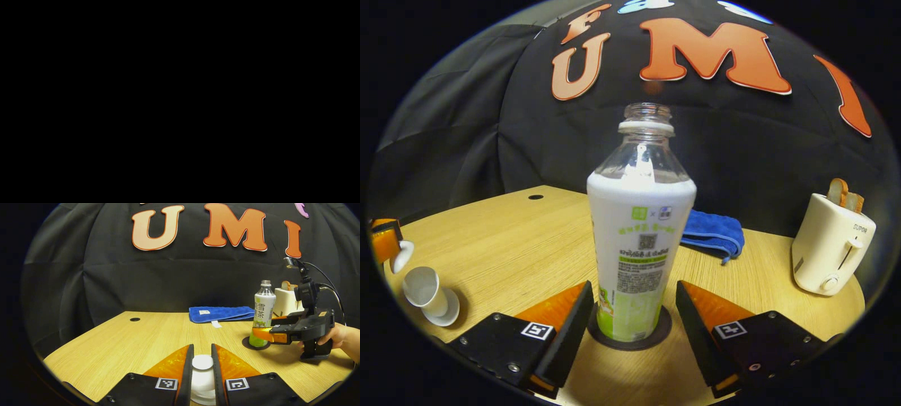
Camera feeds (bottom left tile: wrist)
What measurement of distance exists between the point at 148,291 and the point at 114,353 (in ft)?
1.459

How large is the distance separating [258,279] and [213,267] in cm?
25.6

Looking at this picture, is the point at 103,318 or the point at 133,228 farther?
the point at 103,318

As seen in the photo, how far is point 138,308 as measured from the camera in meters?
0.703

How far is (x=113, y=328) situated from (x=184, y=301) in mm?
395

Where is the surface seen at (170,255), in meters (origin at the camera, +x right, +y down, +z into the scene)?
(-0.059, -0.281, 0.581)

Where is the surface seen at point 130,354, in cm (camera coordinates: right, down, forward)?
(-14.6, 16.2, 30.0)

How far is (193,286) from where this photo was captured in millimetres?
623

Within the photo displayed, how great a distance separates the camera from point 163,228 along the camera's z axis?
530 mm

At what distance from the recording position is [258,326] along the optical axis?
0.266 m

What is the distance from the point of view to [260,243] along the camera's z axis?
1.488ft

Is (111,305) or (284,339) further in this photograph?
(111,305)

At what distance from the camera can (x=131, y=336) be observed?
414 mm

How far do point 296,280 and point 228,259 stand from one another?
432mm

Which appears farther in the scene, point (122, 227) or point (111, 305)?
point (111, 305)

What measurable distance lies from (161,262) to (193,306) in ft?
1.039

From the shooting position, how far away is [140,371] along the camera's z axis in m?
0.234

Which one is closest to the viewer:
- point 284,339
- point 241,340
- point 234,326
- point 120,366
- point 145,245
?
point 284,339

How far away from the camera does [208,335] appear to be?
421 millimetres

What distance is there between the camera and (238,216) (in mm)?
433

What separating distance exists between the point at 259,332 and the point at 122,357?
0.363 meters

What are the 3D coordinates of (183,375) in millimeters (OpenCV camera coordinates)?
(0, 68, 86)

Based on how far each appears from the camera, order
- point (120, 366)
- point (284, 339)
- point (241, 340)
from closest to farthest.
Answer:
point (284, 339)
point (120, 366)
point (241, 340)
